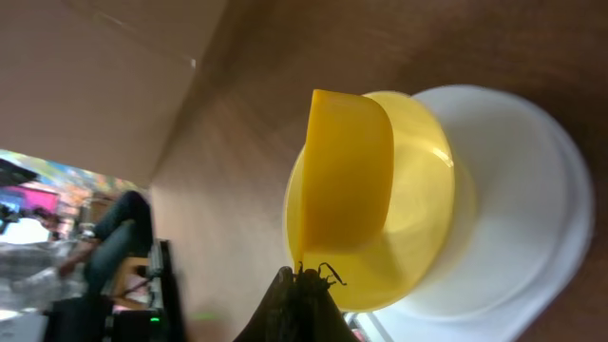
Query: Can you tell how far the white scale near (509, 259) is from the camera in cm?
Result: 14.4 cm
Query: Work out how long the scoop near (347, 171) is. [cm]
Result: 5.4 cm
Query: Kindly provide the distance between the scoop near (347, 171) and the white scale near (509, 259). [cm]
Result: 10.6 cm
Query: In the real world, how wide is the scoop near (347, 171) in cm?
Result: 3.0 cm
